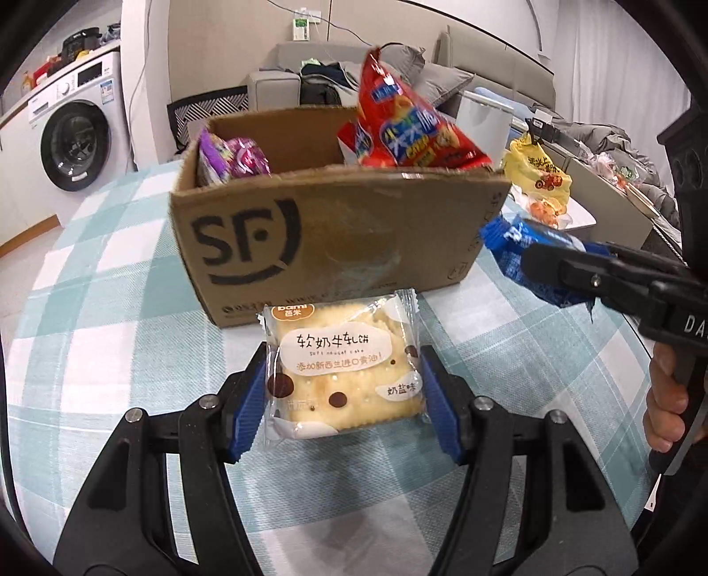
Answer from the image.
<question>what depth is the yellow bag located at (537, 173) at</question>
<answer>64.2 cm</answer>
<question>Which has more distance from the camera: the spot at (407, 56) or the spot at (412, 235)?</question>
<answer>The spot at (407, 56)</answer>
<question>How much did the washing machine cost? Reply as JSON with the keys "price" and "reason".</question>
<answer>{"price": null, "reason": "The photo doesn't show what the washing machine cost, so I can't tell."}</answer>
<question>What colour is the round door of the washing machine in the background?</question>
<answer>Black</answer>
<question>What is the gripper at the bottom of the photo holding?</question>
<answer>A packaged nougat biscuit</answer>
